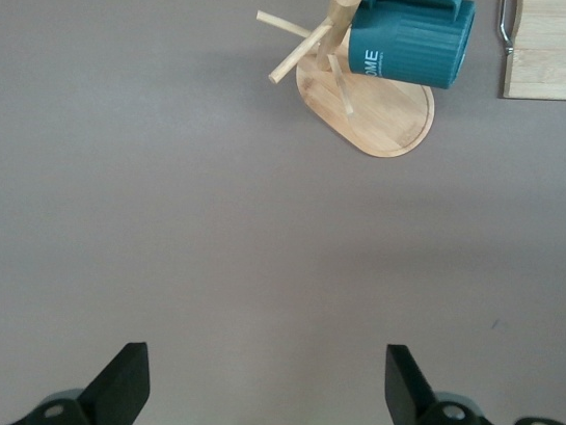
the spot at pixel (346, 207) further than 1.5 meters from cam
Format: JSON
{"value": false}
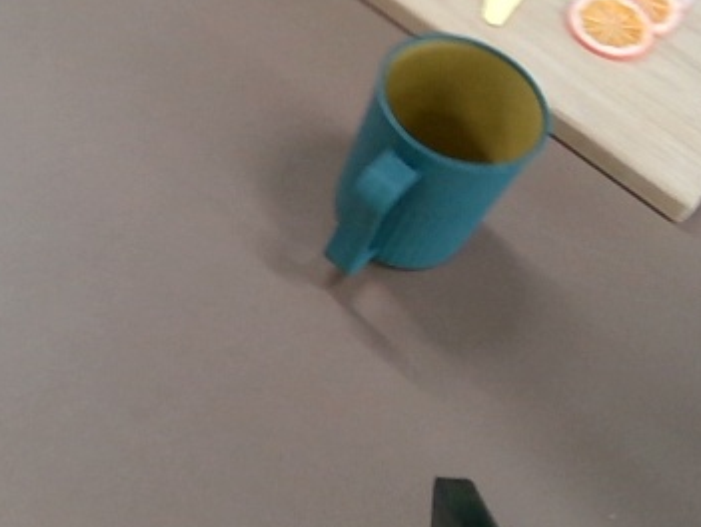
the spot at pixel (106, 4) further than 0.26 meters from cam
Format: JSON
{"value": true}
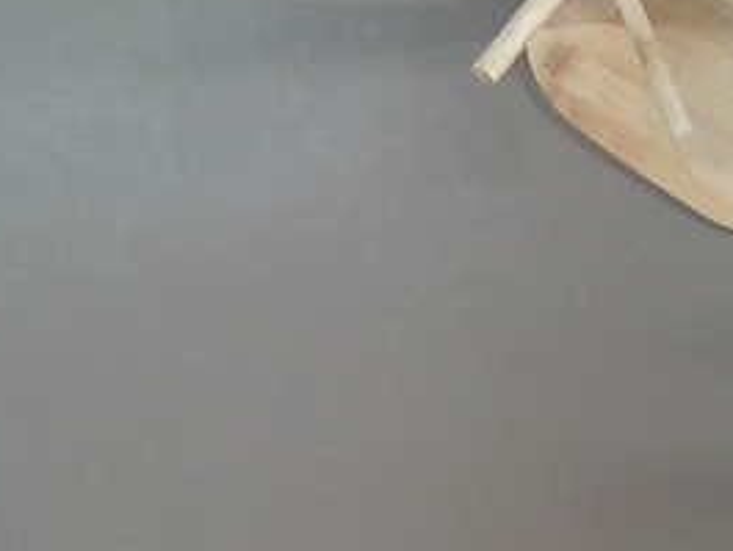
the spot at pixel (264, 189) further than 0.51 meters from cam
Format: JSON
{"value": true}
